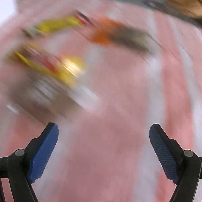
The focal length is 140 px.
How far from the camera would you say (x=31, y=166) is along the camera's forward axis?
2.55 inches

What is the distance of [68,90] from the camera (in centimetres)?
18.6

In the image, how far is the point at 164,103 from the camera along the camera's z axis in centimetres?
19.2

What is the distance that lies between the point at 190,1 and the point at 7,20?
6.285ft

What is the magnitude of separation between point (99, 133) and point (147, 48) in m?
0.20

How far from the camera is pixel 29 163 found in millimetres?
65

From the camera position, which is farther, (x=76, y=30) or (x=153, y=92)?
(x=76, y=30)

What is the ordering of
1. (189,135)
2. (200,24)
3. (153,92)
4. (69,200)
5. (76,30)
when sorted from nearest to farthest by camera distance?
(69,200)
(189,135)
(153,92)
(76,30)
(200,24)

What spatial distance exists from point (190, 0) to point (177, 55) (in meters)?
1.77

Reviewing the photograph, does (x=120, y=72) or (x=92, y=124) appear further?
(x=120, y=72)

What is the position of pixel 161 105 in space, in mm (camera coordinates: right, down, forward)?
(90, 8, 190)

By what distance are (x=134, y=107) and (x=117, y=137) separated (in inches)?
1.97

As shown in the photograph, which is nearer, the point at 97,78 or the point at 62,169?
the point at 62,169

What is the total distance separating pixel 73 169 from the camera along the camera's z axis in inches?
5.44

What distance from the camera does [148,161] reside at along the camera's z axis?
5.82 inches

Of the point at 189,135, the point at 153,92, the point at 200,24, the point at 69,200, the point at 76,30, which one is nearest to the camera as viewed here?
the point at 69,200

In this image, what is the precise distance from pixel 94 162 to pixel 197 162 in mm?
111

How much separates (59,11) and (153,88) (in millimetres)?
343

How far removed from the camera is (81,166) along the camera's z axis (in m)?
0.14

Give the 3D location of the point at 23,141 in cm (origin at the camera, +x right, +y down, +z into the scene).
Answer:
(-9.6, 5.2, 14.6)

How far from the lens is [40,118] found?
166 millimetres

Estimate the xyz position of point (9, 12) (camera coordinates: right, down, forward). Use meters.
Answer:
(-0.297, -0.271, 0.297)

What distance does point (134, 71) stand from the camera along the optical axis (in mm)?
220
